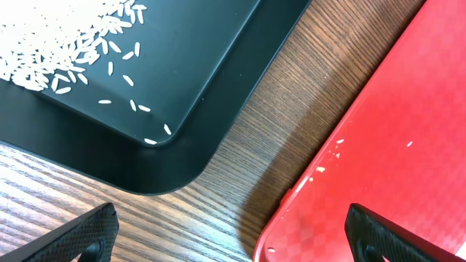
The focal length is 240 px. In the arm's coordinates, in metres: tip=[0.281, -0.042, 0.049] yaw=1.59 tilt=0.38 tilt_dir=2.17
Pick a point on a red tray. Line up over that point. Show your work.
Red tray: at (390, 156)
Going straight down, the gripper lands at: (201, 160)
Error right in the picture ≈ 0.164 m
Error up in the picture ≈ -0.014 m
Picture right, in the arm's axes = (cos(yaw), sin(yaw)) = (cos(1.59), sin(1.59)) = (-0.019, 1.000)
Picture up, in the arm's axes = (-sin(yaw), cos(yaw)) = (-1.000, -0.019)
Move = error right × picture right + error up × picture up = 0.164 × (-0.019, 1.000) + (-0.014) × (-1.000, -0.019) = (0.011, 0.164) m
Goal = tip + move = (0.281, -0.042) + (0.011, 0.164) = (0.292, 0.122) m
Distance to move = √(0.011² + 0.164²) = 0.164 m
Already lined up (within 0.02 m)? 0.164 ≥ 0.02, so no
